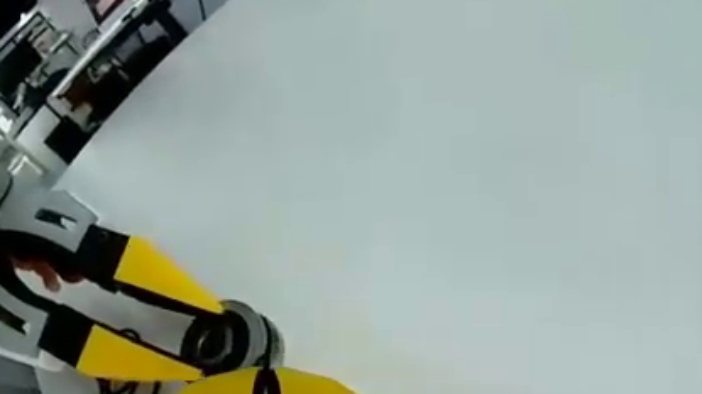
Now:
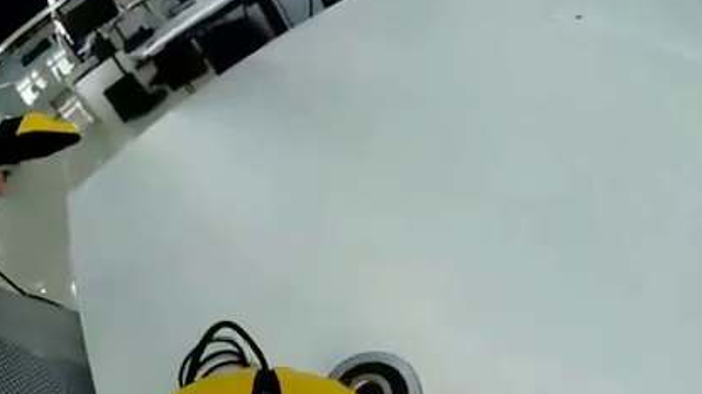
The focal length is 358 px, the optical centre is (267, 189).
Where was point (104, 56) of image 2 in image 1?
[37, 105]
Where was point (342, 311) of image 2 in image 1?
[221, 278]
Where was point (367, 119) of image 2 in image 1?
[245, 99]
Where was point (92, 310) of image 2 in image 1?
hidden
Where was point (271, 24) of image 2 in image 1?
[172, 36]
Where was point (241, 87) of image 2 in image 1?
[146, 101]
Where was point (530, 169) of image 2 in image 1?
[394, 100]
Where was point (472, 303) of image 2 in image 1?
[338, 242]
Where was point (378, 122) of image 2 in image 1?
[253, 100]
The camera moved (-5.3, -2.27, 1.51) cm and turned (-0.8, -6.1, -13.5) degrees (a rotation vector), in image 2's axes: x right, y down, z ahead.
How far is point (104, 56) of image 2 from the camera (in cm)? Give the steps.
In image 1: (37, 105)
Lens distortion: too large to triangulate
Estimated depth ≈ 301.2 cm
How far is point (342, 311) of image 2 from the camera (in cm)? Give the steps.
In image 1: (221, 278)
Lens distortion: too large to triangulate
Estimated depth ≈ 17.2 cm
